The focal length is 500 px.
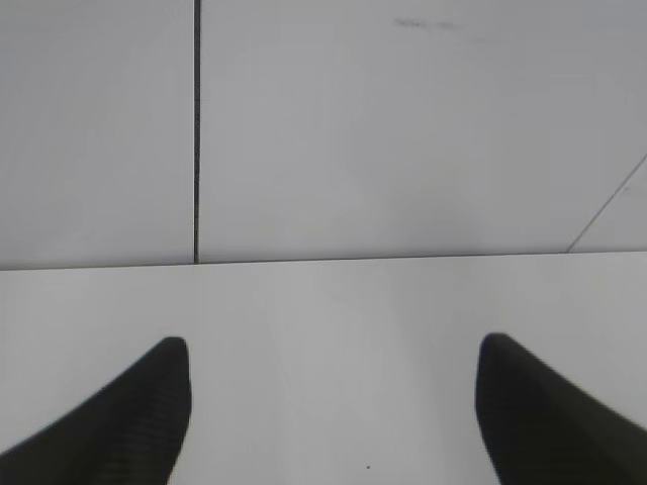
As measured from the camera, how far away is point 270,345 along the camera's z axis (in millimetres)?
409

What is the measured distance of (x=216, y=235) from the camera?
0.445 metres

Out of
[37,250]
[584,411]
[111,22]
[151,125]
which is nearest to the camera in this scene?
[584,411]

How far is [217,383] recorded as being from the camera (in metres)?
0.379

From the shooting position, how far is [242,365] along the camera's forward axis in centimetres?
39.2

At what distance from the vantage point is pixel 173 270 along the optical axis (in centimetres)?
44.2

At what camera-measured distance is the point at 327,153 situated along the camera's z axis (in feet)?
1.313

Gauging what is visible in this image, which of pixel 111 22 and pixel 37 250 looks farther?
pixel 37 250

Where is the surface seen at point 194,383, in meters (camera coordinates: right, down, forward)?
(-0.097, 0.118, 0.376)

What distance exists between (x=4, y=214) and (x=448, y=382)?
37.8 cm

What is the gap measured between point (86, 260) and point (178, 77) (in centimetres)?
20.2

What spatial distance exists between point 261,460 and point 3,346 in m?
0.207

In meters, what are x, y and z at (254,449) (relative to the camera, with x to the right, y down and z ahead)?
(-0.049, 0.157, 0.351)

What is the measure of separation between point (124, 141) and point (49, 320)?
0.504 ft

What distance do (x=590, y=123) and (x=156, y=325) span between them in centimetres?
39.8

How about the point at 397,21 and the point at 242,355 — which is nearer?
the point at 397,21

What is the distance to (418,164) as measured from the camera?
0.425 meters

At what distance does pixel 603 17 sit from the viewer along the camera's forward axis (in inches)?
13.86

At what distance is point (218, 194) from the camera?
41.2 cm

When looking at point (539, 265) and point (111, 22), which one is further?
point (539, 265)

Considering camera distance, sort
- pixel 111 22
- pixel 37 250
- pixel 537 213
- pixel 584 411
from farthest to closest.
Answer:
1. pixel 537 213
2. pixel 37 250
3. pixel 111 22
4. pixel 584 411

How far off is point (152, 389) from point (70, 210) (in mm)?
352

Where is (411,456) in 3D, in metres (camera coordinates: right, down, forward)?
(0.065, 0.169, 0.368)
